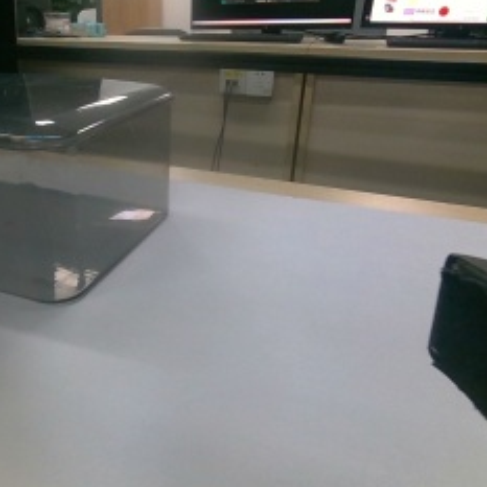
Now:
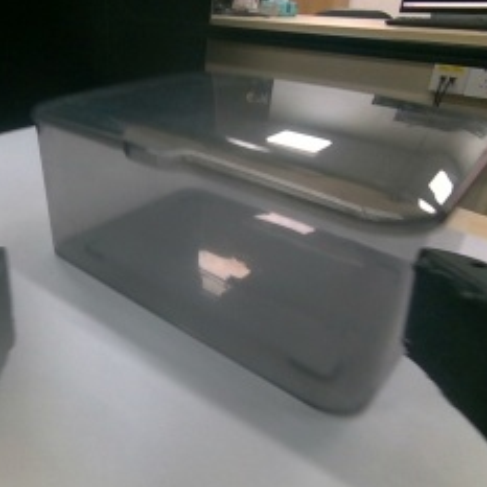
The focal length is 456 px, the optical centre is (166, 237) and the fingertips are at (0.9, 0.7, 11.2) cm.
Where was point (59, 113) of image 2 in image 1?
out of view
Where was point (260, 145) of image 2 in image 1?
out of view
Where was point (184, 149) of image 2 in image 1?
out of view
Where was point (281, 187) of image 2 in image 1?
out of view
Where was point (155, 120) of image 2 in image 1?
out of view
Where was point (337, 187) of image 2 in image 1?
[4, 127]
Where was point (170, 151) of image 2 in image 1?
out of view
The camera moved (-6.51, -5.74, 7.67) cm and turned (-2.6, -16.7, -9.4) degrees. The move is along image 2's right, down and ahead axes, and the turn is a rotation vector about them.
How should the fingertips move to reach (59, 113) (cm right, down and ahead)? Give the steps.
In image 1: out of view, so can't triangulate
Estimated depth ≈ 26.2 cm
Right of the camera = (x - centre x) · depth / focal length = (59 - 166) · 26.2 / 456 = -6.1 cm
Down from the camera = (y - centre y) · depth / focal length = (113 - 237) · 26.2 / 456 = -7.1 cm
From the fingertips = (right, down, depth) - fingertips = (-6.1, -7.1, 26.2) - (0.9, 0.7, 11.2) = (-7.0, -7.8, 15.0) cm
Between the fingers? no
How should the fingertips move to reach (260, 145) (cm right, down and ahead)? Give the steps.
In image 1: out of view, so can't triangulate
Estimated depth ≈ 20.3 cm
Right of the camera = (x - centre x) · depth / focal length = (260 - 166) · 20.3 / 456 = 4.2 cm
Down from the camera = (y - centre y) · depth / focal length = (145 - 237) · 20.3 / 456 = -4.1 cm
From the fingertips = (right, down, depth) - fingertips = (4.2, -4.1, 20.3) - (0.9, 0.7, 11.2) = (3.3, -4.8, 9.1) cm
Between the fingers? no
